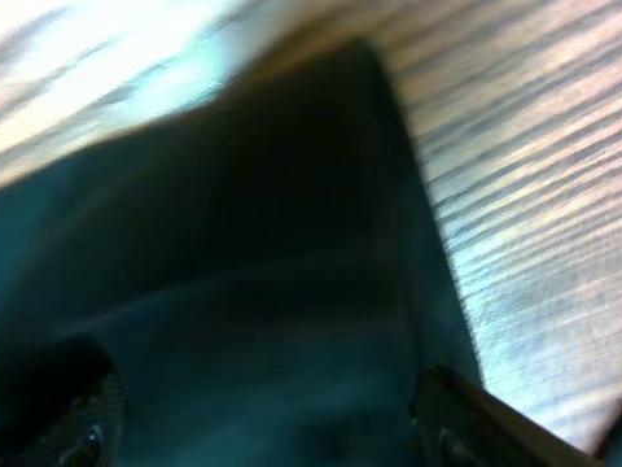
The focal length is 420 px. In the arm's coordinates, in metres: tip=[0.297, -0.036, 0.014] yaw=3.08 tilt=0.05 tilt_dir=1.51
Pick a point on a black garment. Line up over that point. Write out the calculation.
Black garment: at (219, 248)
Where the gripper would land: (269, 330)
Error right in the picture ≈ -0.012 m
Error up in the picture ≈ 0.023 m
Picture right, in the arm's axes = (cos(yaw), sin(yaw)) = (cos(3.08), sin(3.08)) = (-0.998, 0.062)
Picture up, in the arm's axes = (-sin(yaw), cos(yaw)) = (-0.062, -0.998)
Move = error right × picture right + error up × picture up = -0.012 × (-0.998, 0.062) + 0.023 × (-0.062, -0.998) = (0.011, -0.024) m
New position = tip + move = (0.297, -0.036) + (0.011, -0.024) = (0.308, -0.060) m
Length of the move = √(0.011² + (-0.024)²) = 0.026 m
Lined up already (within 0.02 m)? 0.026 ≥ 0.02, so no
